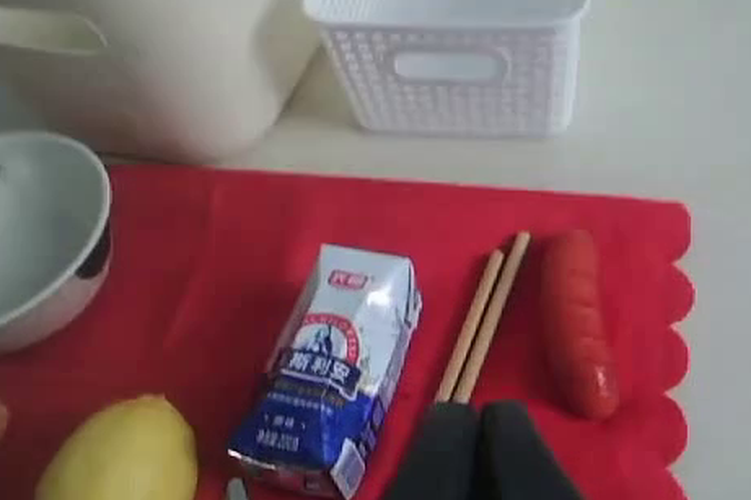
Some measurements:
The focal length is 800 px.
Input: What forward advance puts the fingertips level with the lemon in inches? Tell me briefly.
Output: 6.1 inches ahead.
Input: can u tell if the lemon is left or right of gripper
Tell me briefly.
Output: The lemon? left.
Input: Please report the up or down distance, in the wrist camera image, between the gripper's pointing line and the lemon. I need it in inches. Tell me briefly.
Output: 4.7 inches down relative to the gripper axis.
